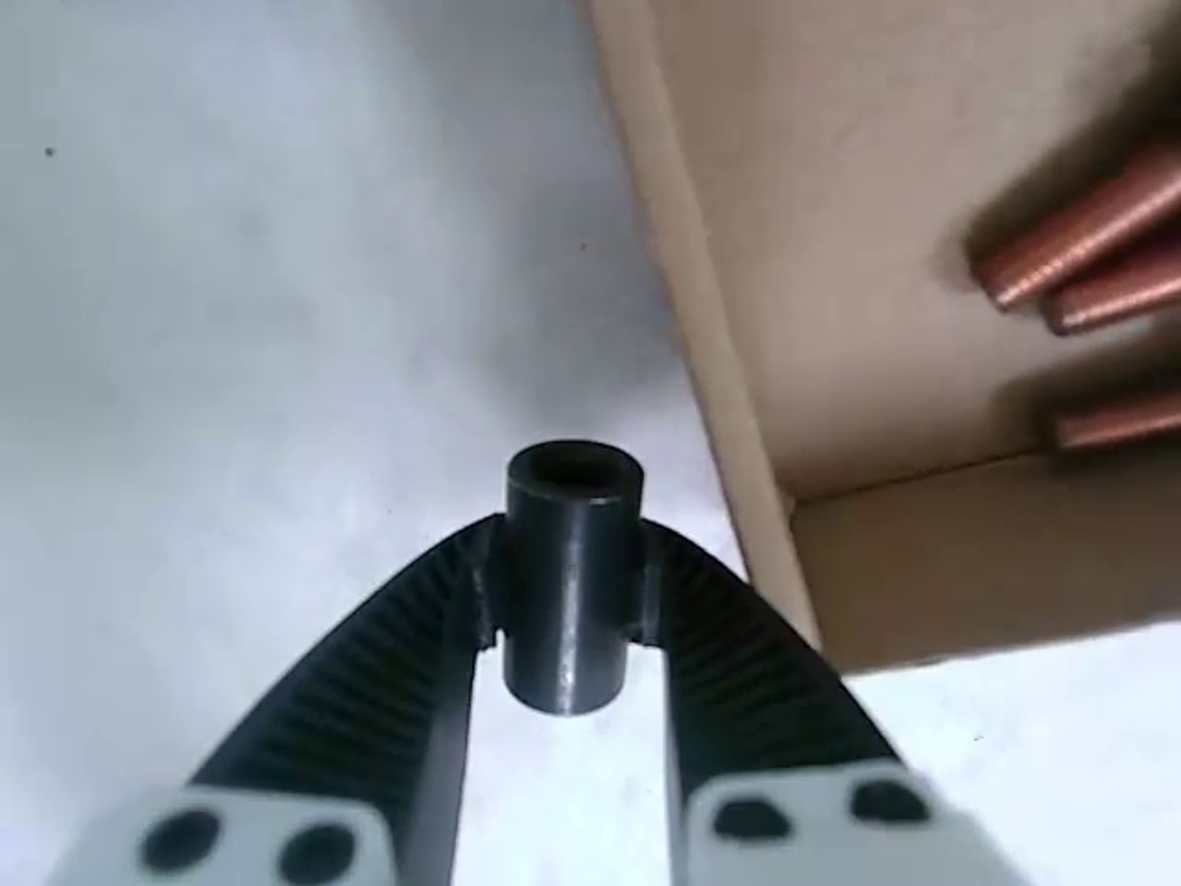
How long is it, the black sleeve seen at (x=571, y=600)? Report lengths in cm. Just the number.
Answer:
4.1
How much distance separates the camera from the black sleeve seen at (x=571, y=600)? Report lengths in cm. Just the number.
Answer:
11.6
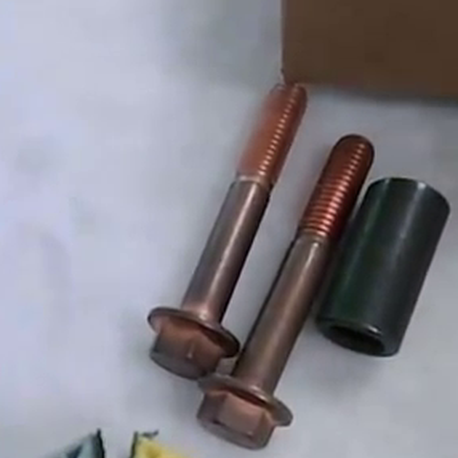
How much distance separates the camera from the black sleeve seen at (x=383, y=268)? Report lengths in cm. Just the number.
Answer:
14.5
